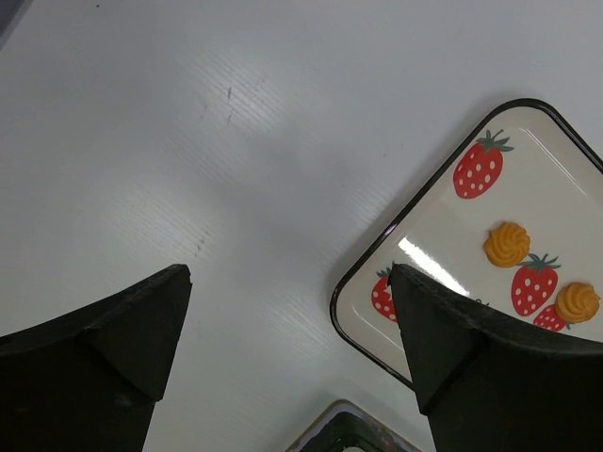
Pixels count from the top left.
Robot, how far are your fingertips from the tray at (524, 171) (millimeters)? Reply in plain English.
274 mm in a straight line.

